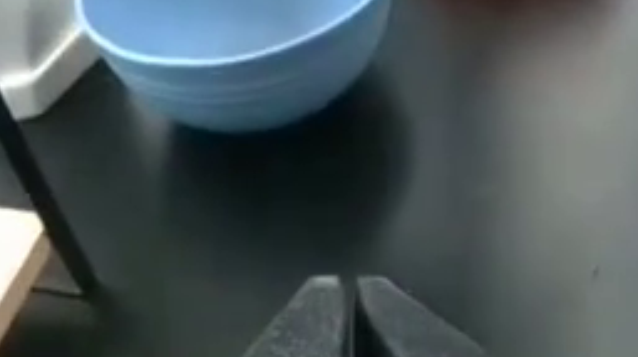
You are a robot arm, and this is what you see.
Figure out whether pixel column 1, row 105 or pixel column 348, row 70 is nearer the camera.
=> pixel column 1, row 105
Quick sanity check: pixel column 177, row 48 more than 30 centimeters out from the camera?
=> yes
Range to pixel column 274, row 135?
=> about 39.5 centimeters
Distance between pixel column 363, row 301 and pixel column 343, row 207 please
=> about 25.7 centimeters
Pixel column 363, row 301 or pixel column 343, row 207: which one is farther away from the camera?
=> pixel column 343, row 207
